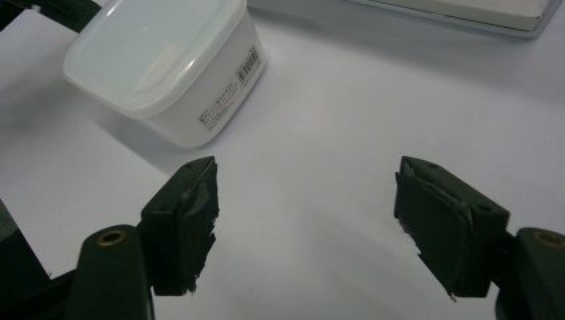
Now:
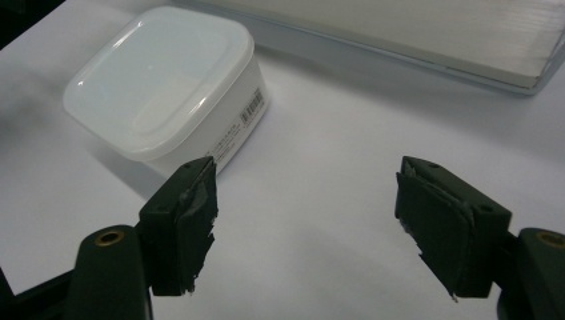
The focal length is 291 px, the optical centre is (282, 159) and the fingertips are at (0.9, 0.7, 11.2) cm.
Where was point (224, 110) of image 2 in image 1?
[219, 67]
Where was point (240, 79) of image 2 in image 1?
[233, 36]
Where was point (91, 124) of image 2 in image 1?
[90, 87]
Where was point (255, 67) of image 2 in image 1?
[249, 26]
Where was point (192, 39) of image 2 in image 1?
out of view
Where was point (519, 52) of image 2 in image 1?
out of view
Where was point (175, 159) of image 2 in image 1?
[172, 116]
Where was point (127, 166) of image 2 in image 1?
[128, 131]
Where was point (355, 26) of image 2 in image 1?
out of view
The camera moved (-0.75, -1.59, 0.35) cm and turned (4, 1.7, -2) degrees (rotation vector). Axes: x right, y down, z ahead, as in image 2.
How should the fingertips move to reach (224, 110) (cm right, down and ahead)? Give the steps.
In image 1: (219, 67)
Lens distortion: small
With the camera's turn undone = (219, 67) rotated by (-4, -1.7, 2) degrees = (214, 86)
Shift in y = 86 - 110 = -24 px
Pixels from centre = 86 - 159 = -73 px
Depth = (focal length · move down - pixels from centre · move ahead) / shift = (291 · (-1.59) - (-73) · 0.35) / (-24) = (-462.69 - (-25.55)) / (-24) = -437.14 / (-24) = 18.2 cm
Right of the camera = (x - centre x) · depth / focal length = (224 - 282) · 18.2 / 291 = -3.6 cm
Down from the camera = (y - centre y) · depth / focal length = (110 - 159) · 18.2 / 291 = -3.1 cm
From the fingertips = (right, down, depth) - fingertips = (-3.6, -3.1, 18.2) - (0.9, 0.7, 11.2) = (-4.5, -3.8, 7.0) cm
Would closing now pinch that exact spot? no
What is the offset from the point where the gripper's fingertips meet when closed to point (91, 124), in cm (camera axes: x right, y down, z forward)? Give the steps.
In image 1: (90, 87)
Lens distortion: small
With the camera's turn undone = (90, 87) rotated by (-4, -1.7, 2) degrees = (83, 100)
Shift in y = 100 - 124 = -24 px
Pixels from centre = 100 - 159 = -59 px
Depth = (focal length · move down - pixels from centre · move ahead) / shift = (291 · (-1.59) - (-59) · 0.35) / (-24) = (-462.69 - (-20.65)) / (-24) = -442.04 / (-24) = 18.4 cm
Right of the camera = (x - centre x) · depth / focal length = (91 - 282) · 18.4 / 291 = -12.1 cm
Down from the camera = (y - centre y) · depth / focal length = (124 - 159) · 18.4 / 291 = -2.2 cm
From the fingertips = (right, down, depth) - fingertips = (-12.1, -2.2, 18.4) - (0.9, 0.7, 11.2) = (-13.0, -2.9, 7.2) cm
Would closing now pinch that exact spot? no
